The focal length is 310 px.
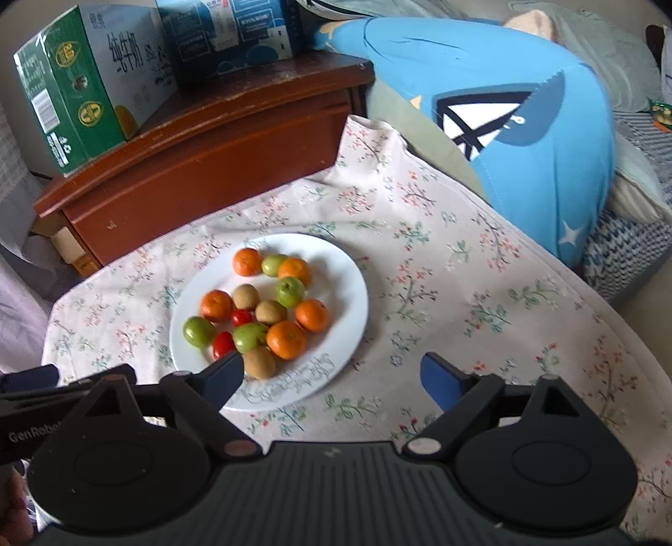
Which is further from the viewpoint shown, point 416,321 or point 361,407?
point 416,321

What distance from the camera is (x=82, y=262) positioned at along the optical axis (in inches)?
19.34

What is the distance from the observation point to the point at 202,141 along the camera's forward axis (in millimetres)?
332

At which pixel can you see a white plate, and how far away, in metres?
[353, 303], 0.286 metres

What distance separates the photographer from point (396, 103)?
1.002 ft

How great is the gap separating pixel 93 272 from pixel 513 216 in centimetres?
71.1

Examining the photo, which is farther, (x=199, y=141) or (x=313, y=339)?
(x=199, y=141)

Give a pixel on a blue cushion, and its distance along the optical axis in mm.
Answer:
(524, 139), 167 mm

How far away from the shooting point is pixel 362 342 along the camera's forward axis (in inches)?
10.55

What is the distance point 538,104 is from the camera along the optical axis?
14.2cm

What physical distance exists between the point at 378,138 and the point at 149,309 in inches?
13.58

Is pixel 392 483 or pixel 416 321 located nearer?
pixel 392 483

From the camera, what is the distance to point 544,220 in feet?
0.60

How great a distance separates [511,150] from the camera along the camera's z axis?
0.598 feet

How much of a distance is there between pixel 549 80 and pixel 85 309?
57.6 cm

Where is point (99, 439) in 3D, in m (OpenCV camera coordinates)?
(-0.051, 0.034, 0.048)

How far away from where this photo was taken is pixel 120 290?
1.207 feet

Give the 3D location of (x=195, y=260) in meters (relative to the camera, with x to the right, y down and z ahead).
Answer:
(-0.175, -0.029, 0.374)

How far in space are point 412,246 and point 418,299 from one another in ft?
0.23
